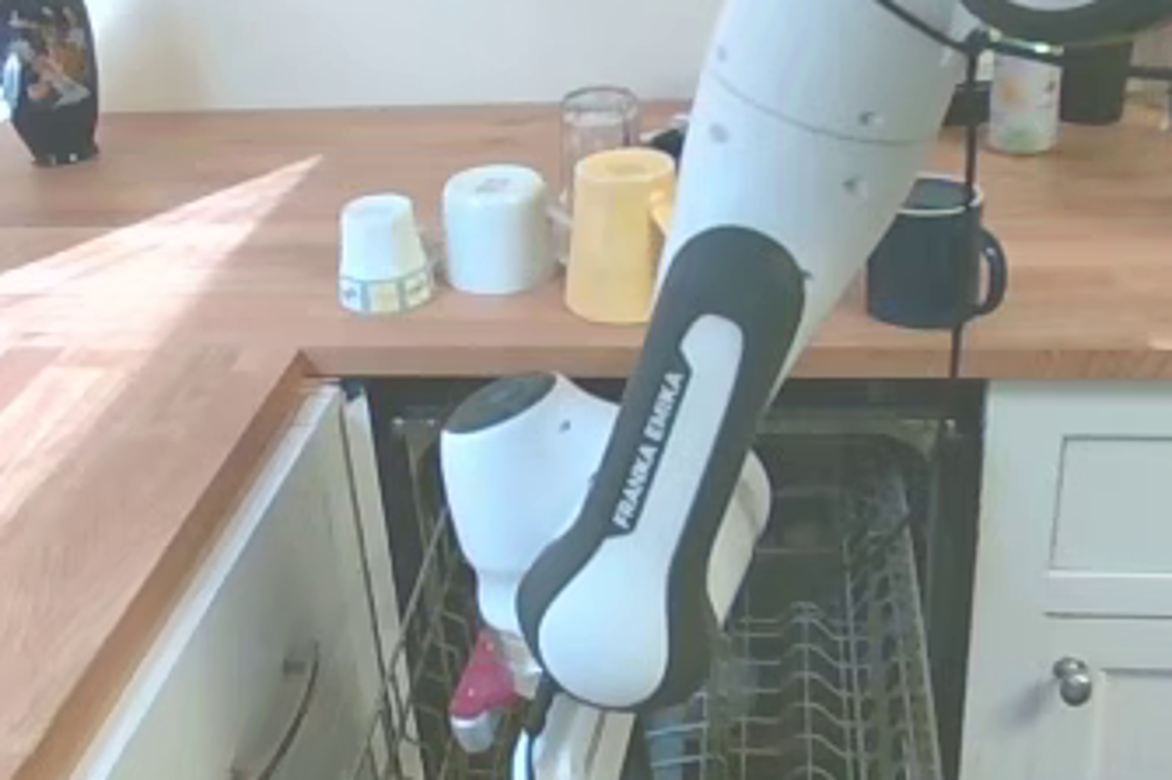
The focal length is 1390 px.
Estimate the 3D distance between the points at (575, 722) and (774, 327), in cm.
30.1
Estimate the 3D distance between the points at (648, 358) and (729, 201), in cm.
7.9
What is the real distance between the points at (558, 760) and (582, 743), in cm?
2.5
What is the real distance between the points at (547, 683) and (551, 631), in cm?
13.4
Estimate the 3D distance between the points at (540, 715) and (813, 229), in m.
0.33
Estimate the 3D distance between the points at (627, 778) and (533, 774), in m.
0.19
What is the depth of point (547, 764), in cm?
75.3
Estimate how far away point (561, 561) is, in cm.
66.1
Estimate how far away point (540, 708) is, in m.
0.77
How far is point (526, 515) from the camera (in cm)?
75.1
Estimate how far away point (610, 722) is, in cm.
82.7
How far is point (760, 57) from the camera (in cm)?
59.8
